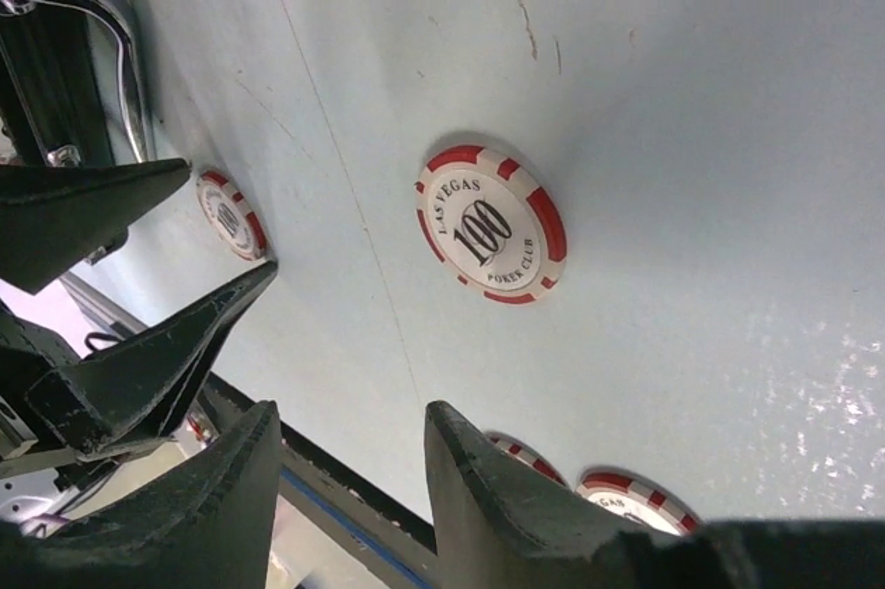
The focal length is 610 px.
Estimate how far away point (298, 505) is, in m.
0.502
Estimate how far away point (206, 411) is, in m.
0.538
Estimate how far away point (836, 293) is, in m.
0.091
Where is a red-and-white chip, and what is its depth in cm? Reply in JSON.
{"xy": [490, 220], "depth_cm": 13.5}
